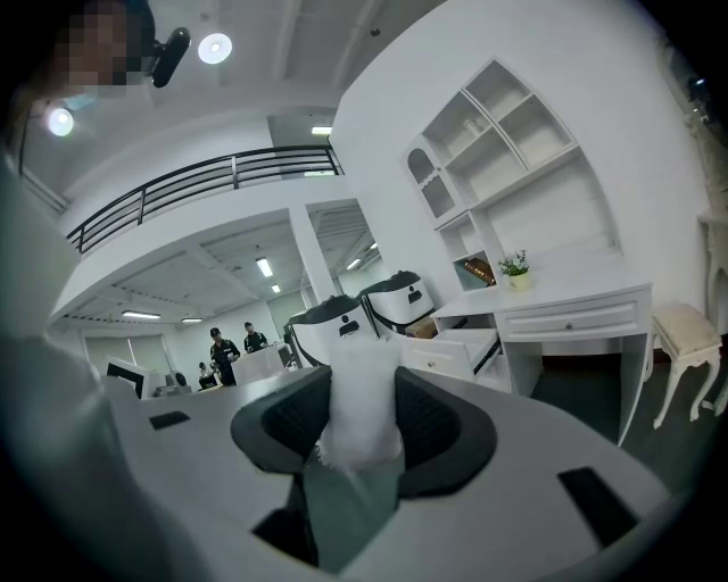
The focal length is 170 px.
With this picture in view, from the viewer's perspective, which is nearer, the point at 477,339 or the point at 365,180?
the point at 477,339

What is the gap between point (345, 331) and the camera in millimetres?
1138

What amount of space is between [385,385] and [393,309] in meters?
1.33

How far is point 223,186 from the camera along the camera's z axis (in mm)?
1789

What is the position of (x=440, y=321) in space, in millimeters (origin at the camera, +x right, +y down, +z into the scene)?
(466, 210, 1007)

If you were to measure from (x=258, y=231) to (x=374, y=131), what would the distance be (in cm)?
221.7

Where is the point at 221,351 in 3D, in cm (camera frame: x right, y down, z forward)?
(-218.3, 98.1, 208.1)

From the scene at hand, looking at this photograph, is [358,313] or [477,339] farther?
[358,313]

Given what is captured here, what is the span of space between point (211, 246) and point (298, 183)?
1.73m

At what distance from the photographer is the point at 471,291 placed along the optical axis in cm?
107.0

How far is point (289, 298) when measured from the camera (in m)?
5.55

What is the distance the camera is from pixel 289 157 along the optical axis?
2.29m

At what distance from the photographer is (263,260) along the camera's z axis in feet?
9.46

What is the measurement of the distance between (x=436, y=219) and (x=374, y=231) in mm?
1230

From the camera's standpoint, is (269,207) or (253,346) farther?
(253,346)

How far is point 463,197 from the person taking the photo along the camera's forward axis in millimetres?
917

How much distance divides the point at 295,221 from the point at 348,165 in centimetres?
121.3

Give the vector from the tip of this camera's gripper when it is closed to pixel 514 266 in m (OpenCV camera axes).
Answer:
(0.700, -0.149, 0.546)

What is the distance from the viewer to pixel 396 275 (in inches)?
58.33

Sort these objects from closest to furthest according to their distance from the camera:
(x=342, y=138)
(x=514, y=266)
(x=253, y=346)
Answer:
(x=514, y=266)
(x=342, y=138)
(x=253, y=346)

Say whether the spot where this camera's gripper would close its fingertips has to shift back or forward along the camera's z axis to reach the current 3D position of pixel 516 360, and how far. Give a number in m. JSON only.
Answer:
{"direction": "forward", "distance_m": 0.572}

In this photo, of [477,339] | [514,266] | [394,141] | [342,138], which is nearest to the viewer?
[514,266]

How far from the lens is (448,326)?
102.8cm

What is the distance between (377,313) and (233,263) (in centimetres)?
328.1

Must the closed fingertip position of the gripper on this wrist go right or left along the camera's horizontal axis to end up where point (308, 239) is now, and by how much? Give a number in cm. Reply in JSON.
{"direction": "left", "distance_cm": 67.7}

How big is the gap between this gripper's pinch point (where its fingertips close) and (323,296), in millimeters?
1893

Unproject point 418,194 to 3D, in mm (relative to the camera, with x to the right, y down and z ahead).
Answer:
(393, -690, 1171)
